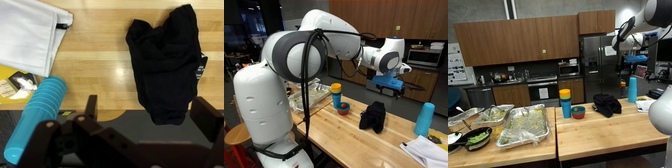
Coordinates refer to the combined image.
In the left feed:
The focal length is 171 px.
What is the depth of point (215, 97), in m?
0.54
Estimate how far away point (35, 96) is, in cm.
40.9
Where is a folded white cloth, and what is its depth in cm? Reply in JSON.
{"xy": [11, 35], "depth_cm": 39.7}
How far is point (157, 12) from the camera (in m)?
0.41
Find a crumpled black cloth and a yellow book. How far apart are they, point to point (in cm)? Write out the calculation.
Crumpled black cloth: at (165, 65), depth ≈ 34.5 cm
Yellow book: at (6, 81), depth ≈ 48.0 cm
Gap in the image plane ≈ 40.5 cm
Depth gap = 48.0 - 34.5 = 13.5 cm
Straight-line distance = sqrt(gap in the image plane^2 + depth gap^2) = sqrt(40.5^2 + 13.5^2) = 42.7 cm
